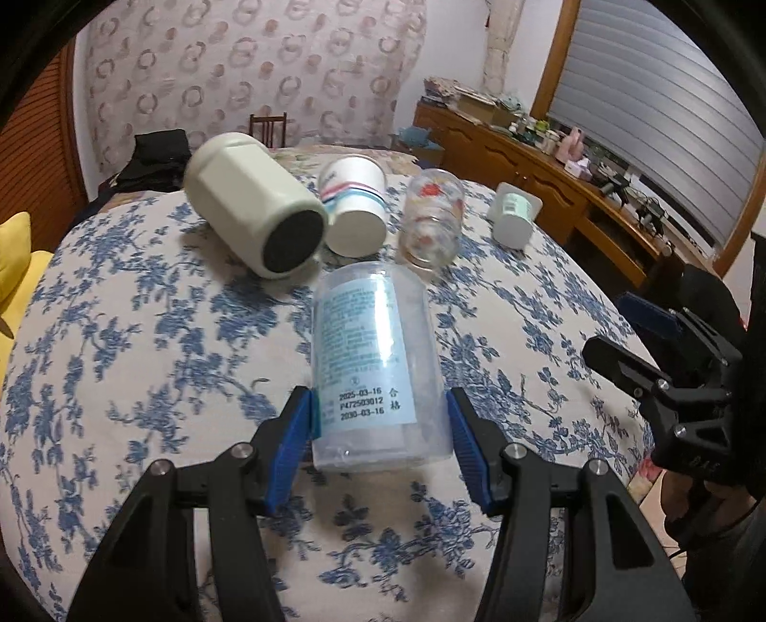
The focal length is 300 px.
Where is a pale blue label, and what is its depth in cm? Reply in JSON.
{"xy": [363, 385], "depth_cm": 9.1}
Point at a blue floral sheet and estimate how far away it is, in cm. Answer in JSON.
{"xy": [152, 348], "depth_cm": 15.2}
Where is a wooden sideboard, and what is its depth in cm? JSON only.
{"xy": [477, 154], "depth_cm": 146.6}
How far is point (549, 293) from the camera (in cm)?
28.1
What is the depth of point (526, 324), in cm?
23.7
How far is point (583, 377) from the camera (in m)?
0.210
